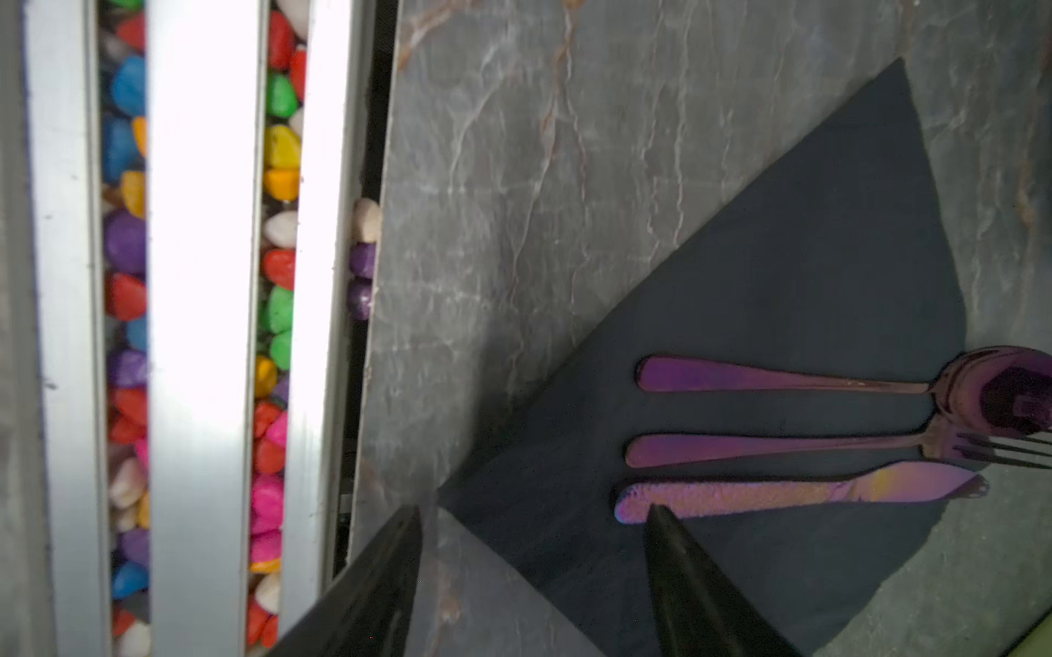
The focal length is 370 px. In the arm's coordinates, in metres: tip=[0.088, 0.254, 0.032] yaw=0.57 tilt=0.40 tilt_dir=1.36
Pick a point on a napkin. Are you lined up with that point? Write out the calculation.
Napkin: pixel (796, 255)
Where the gripper would land: (511, 486)
Offset right in the image ≈ 0.105 m
Offset up in the image ≈ 0.062 m
Image right, in the arm's axes = (cos(yaw), sin(yaw)) = (cos(0.57), sin(0.57)) = (0.842, 0.540)
Image up, in the arm's axes = (-sin(yaw), cos(yaw)) = (-0.540, 0.842)
Move = offset right · image right + offset up · image up = 0.105 · (0.842, 0.540) + 0.062 · (-0.540, 0.842) = (0.055, 0.109) m
Goal = tip + move = (0.088, 0.254) + (0.055, 0.109) = (0.143, 0.363) m
Distance to move = √(0.055² + 0.109²) = 0.122 m
Lined up (within 0.02 m)? 0.122 ≥ 0.02, so no
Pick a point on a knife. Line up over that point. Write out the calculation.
Knife: pixel (796, 491)
Where the gripper would land: (511, 486)
Offset right in the image ≈ 0.120 m
Offset up in the image ≈ -0.027 m
Image right, in the arm's axes = (cos(yaw), sin(yaw)) = (cos(0.57), sin(0.57)) = (0.842, 0.540)
Image up, in the arm's axes = (-sin(yaw), cos(yaw)) = (-0.540, 0.842)
Move = offset right · image right + offset up · image up = 0.120 · (0.842, 0.540) + (-0.027) · (-0.540, 0.842) = (0.116, 0.042) m
Goal = tip + move = (0.088, 0.254) + (0.116, 0.042) = (0.204, 0.296) m
Distance to move = √(0.116² + 0.042²) = 0.123 m
Lined up before the move (within 0.02 m)? 0.123 ≥ 0.02, so no
